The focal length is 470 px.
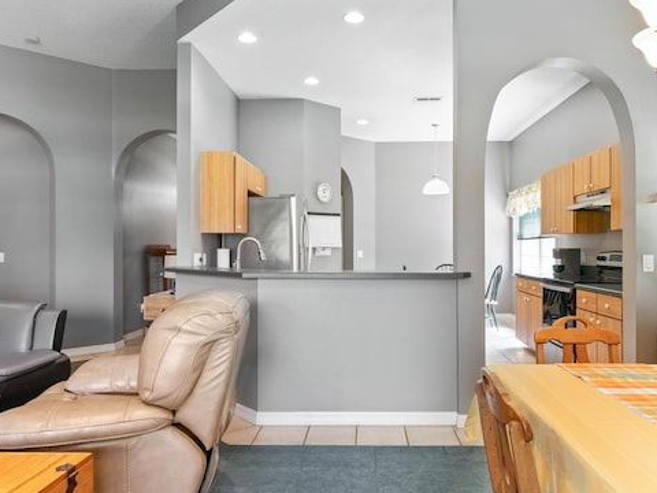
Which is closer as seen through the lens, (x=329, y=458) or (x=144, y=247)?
(x=329, y=458)

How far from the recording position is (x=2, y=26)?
4.55 meters

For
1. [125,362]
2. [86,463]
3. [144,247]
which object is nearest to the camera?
[86,463]

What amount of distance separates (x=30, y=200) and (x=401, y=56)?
14.7 ft

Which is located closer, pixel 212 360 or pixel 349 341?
pixel 212 360

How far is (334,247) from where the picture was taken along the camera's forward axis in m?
6.41

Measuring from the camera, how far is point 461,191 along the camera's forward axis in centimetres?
317

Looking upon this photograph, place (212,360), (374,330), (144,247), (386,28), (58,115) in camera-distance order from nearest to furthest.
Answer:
(212,360) < (374,330) < (386,28) < (58,115) < (144,247)

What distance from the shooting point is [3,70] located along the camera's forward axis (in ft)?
16.4

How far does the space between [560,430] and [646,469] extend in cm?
23

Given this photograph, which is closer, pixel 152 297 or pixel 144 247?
pixel 152 297

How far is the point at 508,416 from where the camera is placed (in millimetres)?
1062

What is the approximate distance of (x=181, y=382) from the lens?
6.15 ft

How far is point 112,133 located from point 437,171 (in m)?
5.09

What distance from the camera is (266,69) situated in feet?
15.6

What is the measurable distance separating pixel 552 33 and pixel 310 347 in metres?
2.72

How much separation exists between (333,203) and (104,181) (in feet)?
9.00

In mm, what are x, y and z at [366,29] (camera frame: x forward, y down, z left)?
(3831, -1791, -315)

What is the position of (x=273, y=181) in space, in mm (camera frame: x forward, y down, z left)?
(5870, -811, 681)

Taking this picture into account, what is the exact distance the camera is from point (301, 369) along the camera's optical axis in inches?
127

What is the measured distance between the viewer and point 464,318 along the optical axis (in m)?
3.12

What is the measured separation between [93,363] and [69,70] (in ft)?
13.9

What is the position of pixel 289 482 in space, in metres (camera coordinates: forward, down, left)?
(2.43, 1.21, 0.20)
